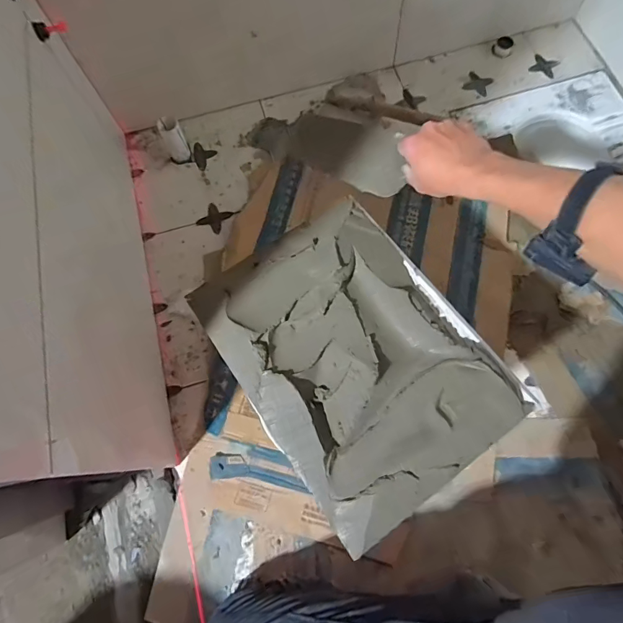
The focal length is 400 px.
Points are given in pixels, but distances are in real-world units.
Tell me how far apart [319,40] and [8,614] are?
143.5cm

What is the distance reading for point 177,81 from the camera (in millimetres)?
1062

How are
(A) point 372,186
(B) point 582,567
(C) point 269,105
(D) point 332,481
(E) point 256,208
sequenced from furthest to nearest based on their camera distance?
(C) point 269,105, (E) point 256,208, (B) point 582,567, (A) point 372,186, (D) point 332,481

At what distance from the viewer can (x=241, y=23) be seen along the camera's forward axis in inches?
40.50

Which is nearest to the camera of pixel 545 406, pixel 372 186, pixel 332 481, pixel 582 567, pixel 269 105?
pixel 332 481

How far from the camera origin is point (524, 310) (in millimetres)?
852

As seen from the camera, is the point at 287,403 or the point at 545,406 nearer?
the point at 287,403

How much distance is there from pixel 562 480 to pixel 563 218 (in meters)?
0.632

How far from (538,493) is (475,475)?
11.5cm

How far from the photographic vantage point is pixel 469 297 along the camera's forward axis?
873mm

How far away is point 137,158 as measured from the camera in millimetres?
1059

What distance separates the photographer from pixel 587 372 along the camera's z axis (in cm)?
82.3

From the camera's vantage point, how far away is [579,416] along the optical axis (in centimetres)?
78.6

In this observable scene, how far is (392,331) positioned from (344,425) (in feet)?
0.444

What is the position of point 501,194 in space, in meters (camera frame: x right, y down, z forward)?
(0.195, -0.119, 0.410)

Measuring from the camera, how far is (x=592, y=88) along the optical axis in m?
1.048

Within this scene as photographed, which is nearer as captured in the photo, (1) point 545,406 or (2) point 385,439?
(2) point 385,439

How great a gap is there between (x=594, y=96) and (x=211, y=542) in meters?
1.407

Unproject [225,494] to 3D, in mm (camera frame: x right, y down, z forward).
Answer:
(-164, 353, 782)

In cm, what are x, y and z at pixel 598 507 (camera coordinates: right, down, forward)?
(54.0, 36.8, 75.2)

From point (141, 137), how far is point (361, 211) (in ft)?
2.570

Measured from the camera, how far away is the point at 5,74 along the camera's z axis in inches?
23.46

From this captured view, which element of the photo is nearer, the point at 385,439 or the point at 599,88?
the point at 385,439
